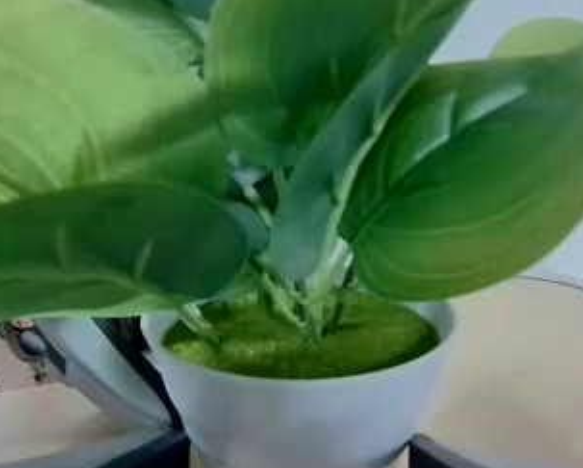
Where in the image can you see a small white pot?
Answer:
x=306, y=430
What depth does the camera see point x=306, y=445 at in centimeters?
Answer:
I'd say 6.9 cm.
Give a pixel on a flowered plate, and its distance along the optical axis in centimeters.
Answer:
I can't tell, because I don't see any flowered plate.
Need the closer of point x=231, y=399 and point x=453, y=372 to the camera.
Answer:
Point x=231, y=399 sits closer.
